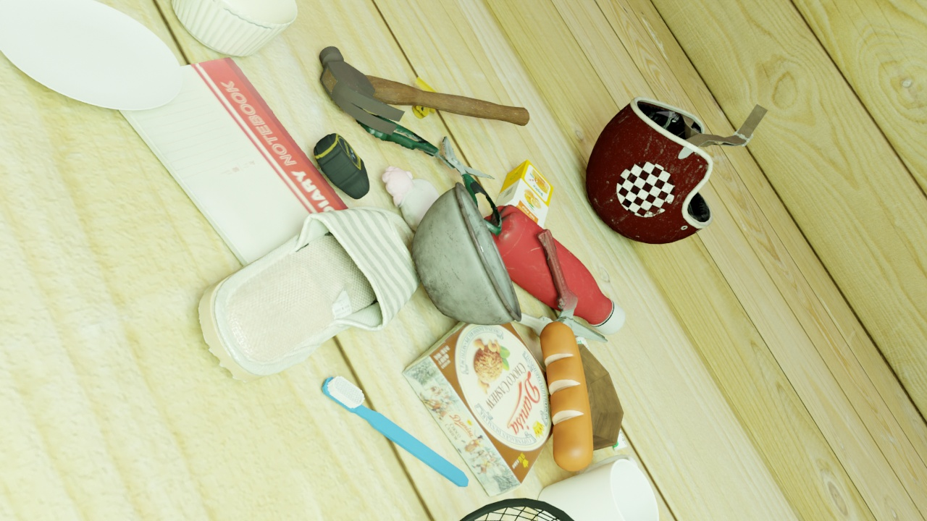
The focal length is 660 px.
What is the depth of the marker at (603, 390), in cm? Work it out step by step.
Edge pixels: (583, 344), (598, 449)
Actual size across the view ≈ 13.3 cm
Apparent size = √((598 − 583)² + (449 − 344)²) = 106 px
Distance = focal length × actual size ÷ apparent size = 660 × 13.3 ÷ 106 = 82.8 cm
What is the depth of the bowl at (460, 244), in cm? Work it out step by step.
Edge pixels: (457, 182), (515, 321)
Actual size across the view ≈ 14.5 cm
Apparent size = √((515 − 457)² + (321 − 182)²) = 151 px
Distance = focal length × actual size ÷ apparent size = 660 × 14.5 ÷ 151 = 63.4 cm
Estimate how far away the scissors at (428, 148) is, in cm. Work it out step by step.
Edge pixels: (358, 122), (498, 234)
Actual size across the view ≈ 20.8 cm
Apparent size = √((498 − 358)² + (234 − 122)²) = 179 px
Distance = focal length × actual size ÷ apparent size = 660 × 20.8 ÷ 179 = 76.7 cm
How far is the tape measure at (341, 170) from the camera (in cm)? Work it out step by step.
Edge pixels: (320, 139), (366, 194)
Actual size across the view ≈ 7.1 cm
Apparent size = √((366 − 320)² + (194 − 139)²) = 72 px
Distance = focal length × actual size ÷ apparent size = 660 × 7.1 ÷ 72 = 65.1 cm
